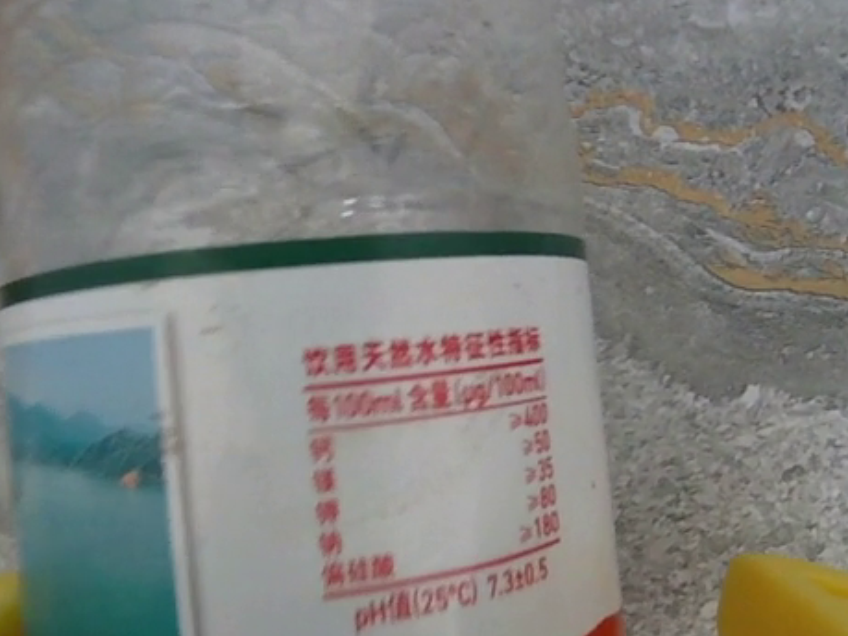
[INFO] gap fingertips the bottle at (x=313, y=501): 0.039 meters
